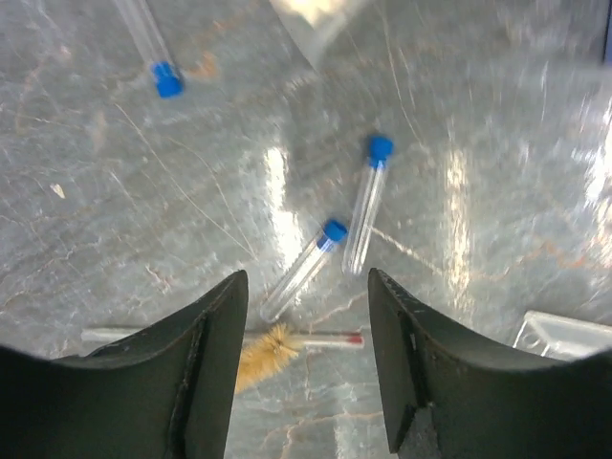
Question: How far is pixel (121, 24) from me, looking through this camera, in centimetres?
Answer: 20.8 centimetres

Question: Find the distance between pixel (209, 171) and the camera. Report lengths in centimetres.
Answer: 23.2 centimetres

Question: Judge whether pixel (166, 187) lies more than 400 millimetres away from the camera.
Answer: no

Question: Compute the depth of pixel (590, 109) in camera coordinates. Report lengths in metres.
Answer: 0.208 metres

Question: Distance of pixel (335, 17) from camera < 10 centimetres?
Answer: no

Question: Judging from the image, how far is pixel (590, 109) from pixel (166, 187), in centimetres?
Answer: 25.3 centimetres

